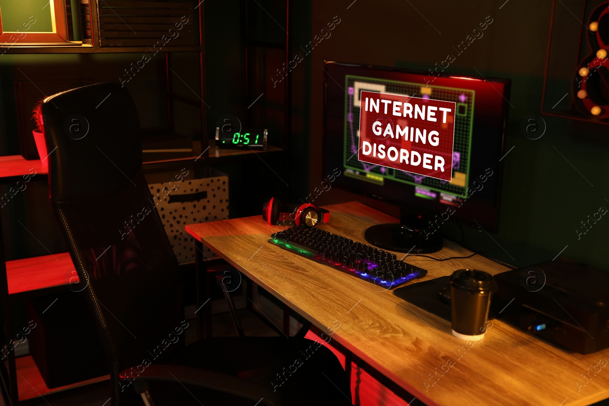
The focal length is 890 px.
### How far apart are the black electronic device near (410, 186) and the rgb gaming keyboard near (346, 255) in real space, point to point (cm)?
25

### Find the real distance, not the image one, between the cup lid near (473, 280) and the monitor stand near (405, 235). Answer in cm.
53

### I'm trying to figure out if pixel (89, 215) or the black electronic device near (410, 186) is closer to the camera. Which?
pixel (89, 215)

### Is the red headphone out past 100 cm from the camera?
Yes

### how far away is the rgb gaming keyboard from the camera in this shot
Answer in cm.
208

### Tell me the distance from the viewpoint to the monitor stand. Answer in cm.
223

### I'd like to know how much farther pixel (292, 170) is than pixel (607, 325) from where the camera is. Answer in cm.
133

